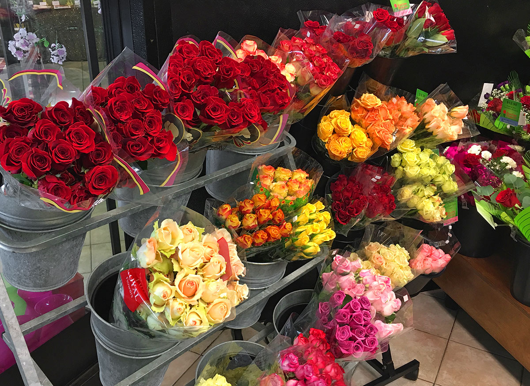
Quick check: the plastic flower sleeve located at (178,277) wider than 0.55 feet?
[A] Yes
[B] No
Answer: A
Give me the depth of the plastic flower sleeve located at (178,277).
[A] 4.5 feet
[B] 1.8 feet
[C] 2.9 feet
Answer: A
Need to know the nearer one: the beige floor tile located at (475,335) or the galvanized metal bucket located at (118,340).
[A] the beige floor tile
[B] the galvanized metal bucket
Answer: B
